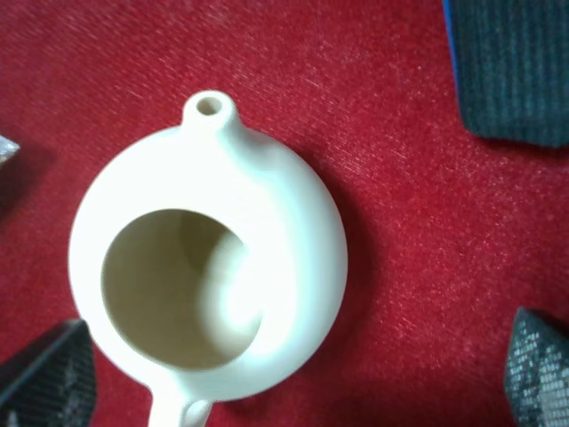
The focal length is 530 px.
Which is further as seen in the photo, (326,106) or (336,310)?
(326,106)

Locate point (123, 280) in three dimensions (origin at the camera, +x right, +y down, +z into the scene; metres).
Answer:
(-0.048, 0.019, 0.162)

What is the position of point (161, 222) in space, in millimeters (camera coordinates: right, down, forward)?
(-41, 2, 180)

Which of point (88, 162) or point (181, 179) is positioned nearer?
point (181, 179)

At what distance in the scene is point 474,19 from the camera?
0.150 m

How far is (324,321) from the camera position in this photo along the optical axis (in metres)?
0.159

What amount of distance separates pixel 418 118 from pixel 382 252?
4.9 cm

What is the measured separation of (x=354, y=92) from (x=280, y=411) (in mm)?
130

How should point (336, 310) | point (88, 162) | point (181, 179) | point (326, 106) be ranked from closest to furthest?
point (181, 179) < point (336, 310) < point (326, 106) < point (88, 162)

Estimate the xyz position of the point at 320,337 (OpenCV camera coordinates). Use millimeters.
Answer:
(12, 37, 163)

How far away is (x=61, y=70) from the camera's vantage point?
20.2 centimetres

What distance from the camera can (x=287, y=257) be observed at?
14.2 cm

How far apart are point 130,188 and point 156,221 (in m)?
0.031

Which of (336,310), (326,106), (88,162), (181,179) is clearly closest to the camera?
(181,179)

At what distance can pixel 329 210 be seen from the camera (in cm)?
15.8

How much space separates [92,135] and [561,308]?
0.597 feet

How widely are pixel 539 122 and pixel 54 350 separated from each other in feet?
0.443

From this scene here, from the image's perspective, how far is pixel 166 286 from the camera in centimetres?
18.7

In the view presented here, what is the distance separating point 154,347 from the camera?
16.1cm

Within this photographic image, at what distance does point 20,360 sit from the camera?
0.091 meters

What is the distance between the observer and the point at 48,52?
20.1 centimetres

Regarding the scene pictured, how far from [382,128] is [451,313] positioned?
7.2 centimetres
